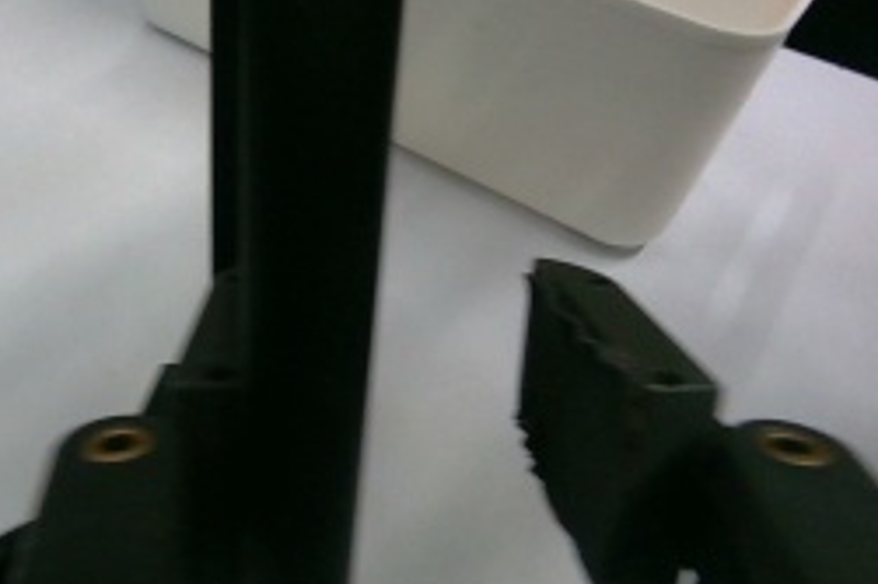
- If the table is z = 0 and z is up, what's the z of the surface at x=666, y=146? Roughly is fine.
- Its height is 5 cm.
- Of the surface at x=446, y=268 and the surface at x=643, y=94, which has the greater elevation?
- The surface at x=643, y=94 is higher.
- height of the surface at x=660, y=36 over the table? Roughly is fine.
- Its height is 9 cm.
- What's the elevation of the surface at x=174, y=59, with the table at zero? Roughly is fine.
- Its height is 0 cm.
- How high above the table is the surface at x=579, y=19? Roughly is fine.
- It's 8 cm up.
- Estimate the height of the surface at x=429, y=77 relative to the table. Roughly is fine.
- Its height is 4 cm.
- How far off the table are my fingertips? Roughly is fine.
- I'd estimate 10 cm.
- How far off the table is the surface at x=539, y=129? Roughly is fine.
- Its height is 4 cm.
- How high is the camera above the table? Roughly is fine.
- The camera is at 19 cm.
